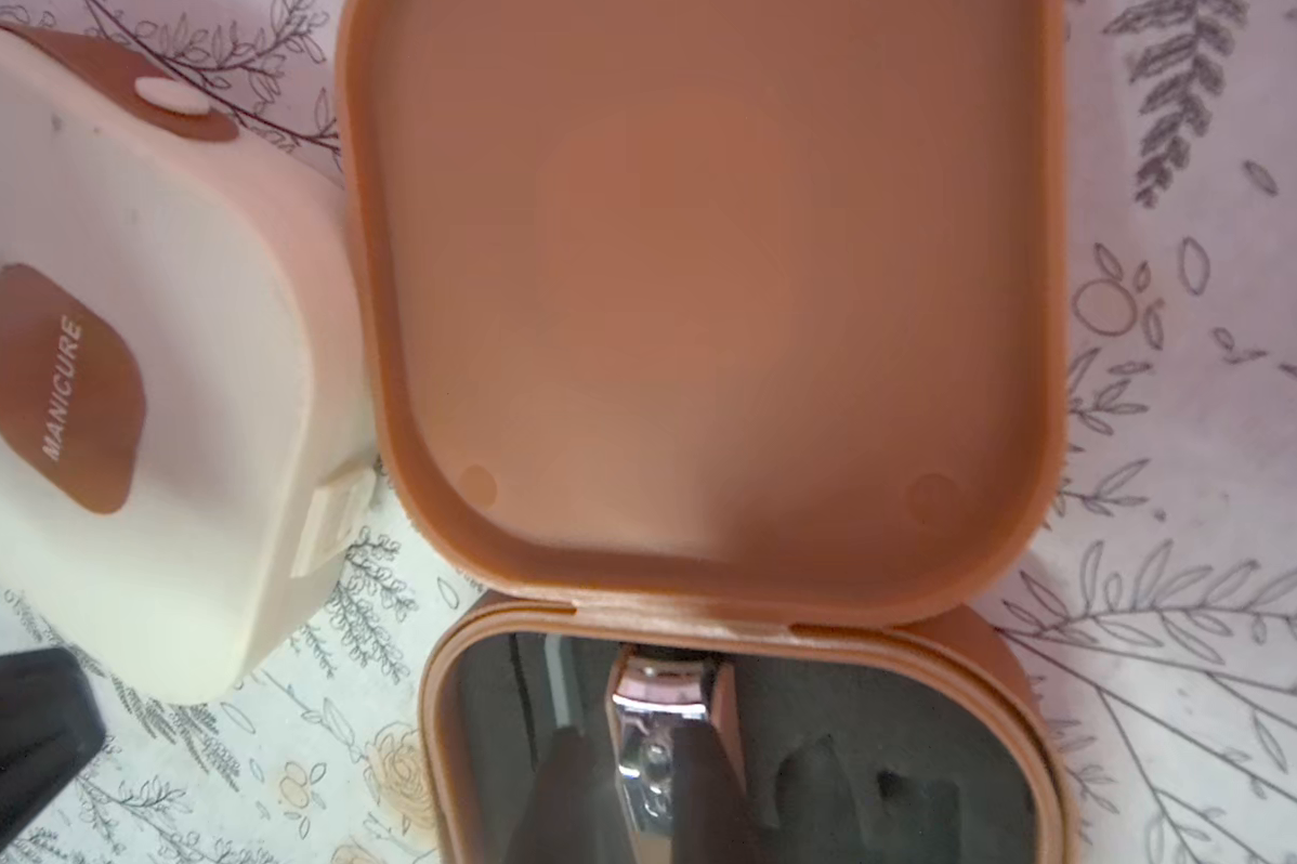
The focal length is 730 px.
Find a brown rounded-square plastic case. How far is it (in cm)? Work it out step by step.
Position in the image: (701, 40)
Endpoints: (374, 377), (1062, 366)
Size in pixels = sqrt((1062 - 374)^2 + (377 - 366)^2) = 688 px
Actual size: about 10.8 cm
Depth = focal length * actual size / size in pixels = 730 * 10.8 / 688 = 11.5 cm
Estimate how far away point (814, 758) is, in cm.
12.3
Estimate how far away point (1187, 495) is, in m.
0.10
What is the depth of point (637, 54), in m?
0.11
